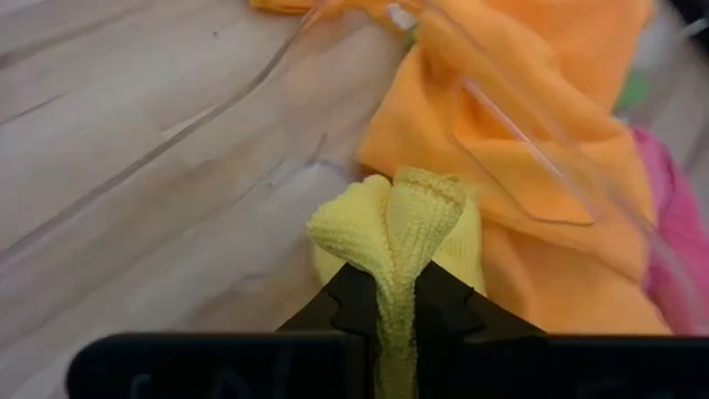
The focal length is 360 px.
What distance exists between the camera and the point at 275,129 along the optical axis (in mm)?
202

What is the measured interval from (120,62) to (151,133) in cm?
4.2

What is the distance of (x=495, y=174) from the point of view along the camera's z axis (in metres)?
0.186

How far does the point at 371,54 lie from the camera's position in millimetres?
239

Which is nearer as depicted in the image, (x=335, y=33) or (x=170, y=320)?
(x=170, y=320)

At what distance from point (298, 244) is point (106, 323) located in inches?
3.52

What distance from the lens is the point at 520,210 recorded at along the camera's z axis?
18.5 centimetres

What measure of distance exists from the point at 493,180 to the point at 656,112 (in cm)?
26.8

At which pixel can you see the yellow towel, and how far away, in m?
(390, 290), 0.085 m

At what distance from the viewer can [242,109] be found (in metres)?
0.198

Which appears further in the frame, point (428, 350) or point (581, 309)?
point (581, 309)

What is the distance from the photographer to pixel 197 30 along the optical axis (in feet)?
0.662

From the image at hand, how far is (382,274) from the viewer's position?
3.40 inches

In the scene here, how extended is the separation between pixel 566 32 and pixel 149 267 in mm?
278

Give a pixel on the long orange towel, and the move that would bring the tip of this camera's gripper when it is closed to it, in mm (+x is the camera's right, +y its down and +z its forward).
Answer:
[532, 67], offset (84, -92, 81)

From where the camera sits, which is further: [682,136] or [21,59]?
[682,136]

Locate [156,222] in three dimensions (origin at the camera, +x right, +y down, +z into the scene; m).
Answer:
(-0.095, 0.009, 0.168)

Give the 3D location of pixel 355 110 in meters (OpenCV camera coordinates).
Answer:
(-0.001, -0.057, 0.222)

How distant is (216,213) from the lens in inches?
7.03
